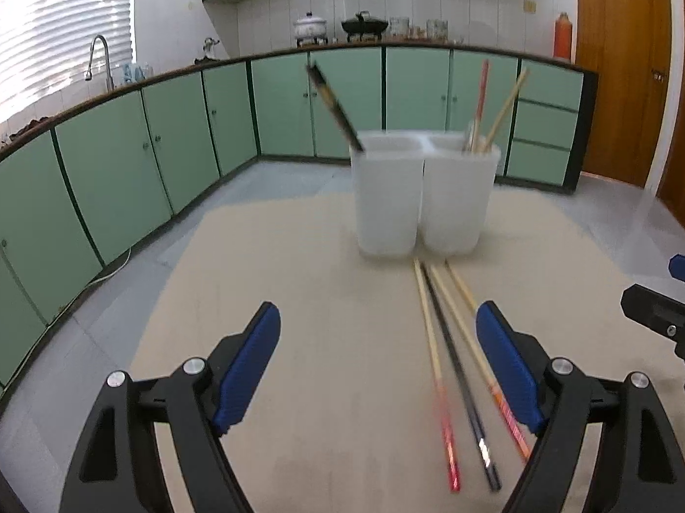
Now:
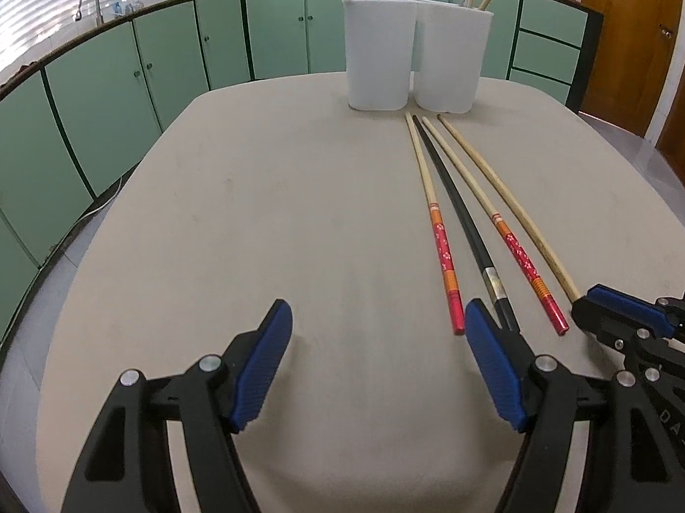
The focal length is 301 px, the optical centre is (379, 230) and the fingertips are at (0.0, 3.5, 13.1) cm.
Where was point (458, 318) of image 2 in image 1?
[454, 482]
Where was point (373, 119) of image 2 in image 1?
[382, 271]
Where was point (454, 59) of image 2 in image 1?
[460, 206]
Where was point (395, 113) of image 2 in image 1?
[403, 259]
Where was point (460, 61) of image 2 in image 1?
[466, 207]
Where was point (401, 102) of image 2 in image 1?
[410, 243]
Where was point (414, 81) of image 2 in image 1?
[422, 215]
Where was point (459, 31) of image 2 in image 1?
[465, 178]
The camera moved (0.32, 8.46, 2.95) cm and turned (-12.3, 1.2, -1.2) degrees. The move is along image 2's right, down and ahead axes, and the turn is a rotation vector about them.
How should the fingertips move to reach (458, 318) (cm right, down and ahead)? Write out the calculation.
In image 1: (454, 482)
Lens distortion: too large to triangulate
Depth by eye ≈ 13.6 cm
Right of the camera ≈ 3.8 cm
Down from the camera ≈ 4.2 cm
Offset = (right, down, depth) - fingertips = (3.8, 4.2, 13.6) - (0.0, 3.5, 13.1) = (3.8, 0.7, 0.5) cm
If I closed now, would that point be between the fingertips? maybe
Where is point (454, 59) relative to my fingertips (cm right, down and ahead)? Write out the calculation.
In image 1: (460, 206)
Lens distortion: too large to triangulate
Depth by eye ≈ 26.1 cm
Right of the camera ≈ 7.5 cm
Down from the camera ≈ -17.2 cm
Offset = (right, down, depth) - fingertips = (7.5, -17.2, 26.1) - (0.0, 3.5, 13.1) = (7.5, -20.7, 13.0) cm
If I closed now, would that point be between the fingertips? no
